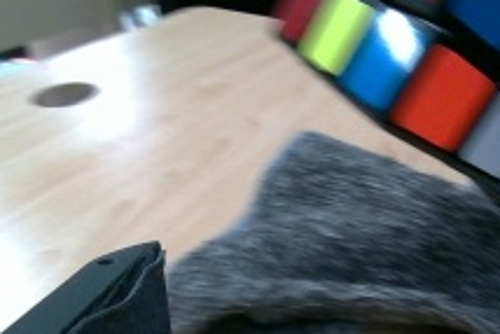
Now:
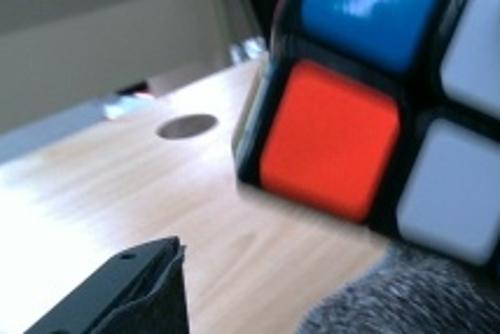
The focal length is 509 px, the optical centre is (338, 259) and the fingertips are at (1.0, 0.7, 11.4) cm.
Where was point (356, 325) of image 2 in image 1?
[212, 273]
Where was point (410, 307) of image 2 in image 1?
[261, 256]
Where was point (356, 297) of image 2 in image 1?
[215, 249]
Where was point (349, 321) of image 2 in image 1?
[206, 269]
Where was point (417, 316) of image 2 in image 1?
[267, 263]
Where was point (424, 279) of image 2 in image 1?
[275, 232]
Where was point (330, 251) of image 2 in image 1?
[204, 216]
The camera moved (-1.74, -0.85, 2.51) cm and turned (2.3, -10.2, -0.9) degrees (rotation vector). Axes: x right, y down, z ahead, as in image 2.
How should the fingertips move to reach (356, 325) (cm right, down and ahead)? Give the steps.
In image 1: (212, 273)
Lens distortion: small
Without the rotation = (212, 273) rotated by (-2.3, 10.2, 0.9) degrees = (305, 292)
Disparity in x = 305 - 356 = -51 px
Pixels from centre = 305 - 338 = -33 px
Depth = (focal length · move right - pixels from centre · move ahead) / disparity = (509 · (-1.74) - (-33) · 2.51) / (-51) = (-885.66 - (-82.83)) / (-51) = -802.83 / (-51) = 15.7 cm
Right of the camera = (x - centre x) · depth / focal length = (356 - 338) · 15.7 / 509 = 0.6 cm
Down from the camera = (y - centre y) · depth / focal length = (325 - 259) · 15.7 / 509 = 2.0 cm
Offset = (right, down, depth) - fingertips = (0.6, 2.0, 15.7) - (1.0, 0.7, 11.4) = (-0.4, 1.3, 4.3) cm
Between the fingers? no
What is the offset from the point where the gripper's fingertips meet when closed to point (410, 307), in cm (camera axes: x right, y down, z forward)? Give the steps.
In image 1: (261, 256)
Lens distortion: small
Without the rotation = (261, 256) rotated by (-2.3, 10.2, 0.9) degrees = (352, 276)
Disparity in x = 352 - 410 = -58 px
Pixels from centre = 352 - 338 = 14 px
Depth = (focal length · move right - pixels from centre · move ahead) / disparity = (509 · (-1.74) - 14 · 2.51) / (-58) = (-885.66 - 35.14) / (-58) = -920.8 / (-58) = 15.9 cm
Right of the camera = (x - centre x) · depth / focal length = (410 - 338) · 15.9 / 509 = 2.2 cm
Down from the camera = (y - centre y) · depth / focal length = (307 - 259) · 15.9 / 509 = 1.5 cm
Offset = (right, down, depth) - fingertips = (2.2, 1.5, 15.9) - (1.0, 0.7, 11.4) = (1.2, 0.8, 4.5) cm
Between the fingers? no
